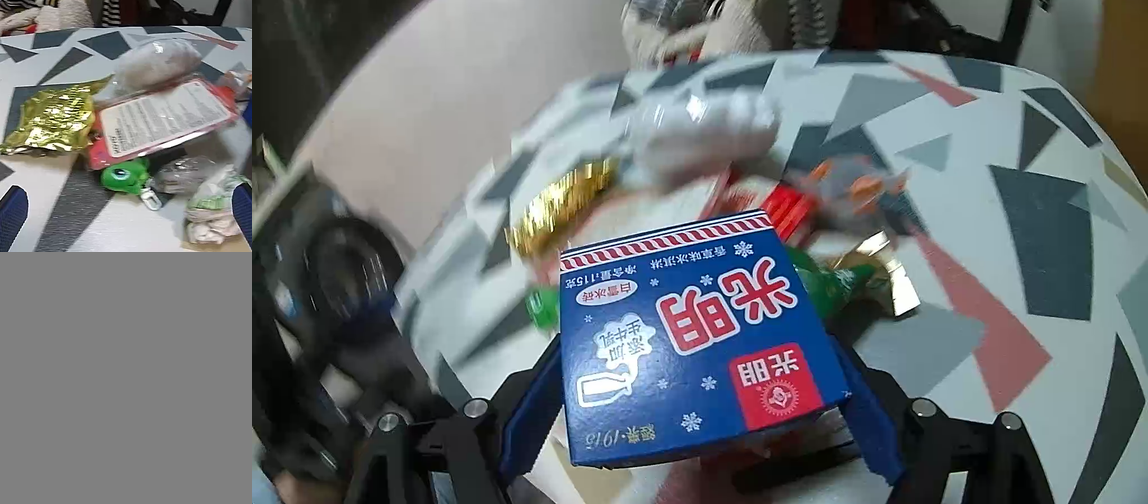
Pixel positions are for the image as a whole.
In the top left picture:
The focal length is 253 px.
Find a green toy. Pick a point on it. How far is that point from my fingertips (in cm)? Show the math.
Where the fingertips would meet: pixel (127, 179), depth ~ 13.1 cm
Green toy: pixel (124, 175), depth ~ 21.7 cm
Ahead = object depth - fingertip depth = 21.7 - 13.1 = 8.6 cm
Right of the fingertips ~ -0.3 cm
Down from the fingertips ~ 2.0 cm
Total distance = sqrt(ahead**2 + right**2 + down**2) = sqrt(8.6**2 + (-0.3)**2 + 2.0**2) = 8.8 cm
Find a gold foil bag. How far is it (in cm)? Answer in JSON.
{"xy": [52, 124], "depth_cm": 25.3}
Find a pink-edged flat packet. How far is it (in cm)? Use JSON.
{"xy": [163, 116], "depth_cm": 27.1}
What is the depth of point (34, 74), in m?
0.405
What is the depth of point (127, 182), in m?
0.214
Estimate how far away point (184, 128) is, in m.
0.249
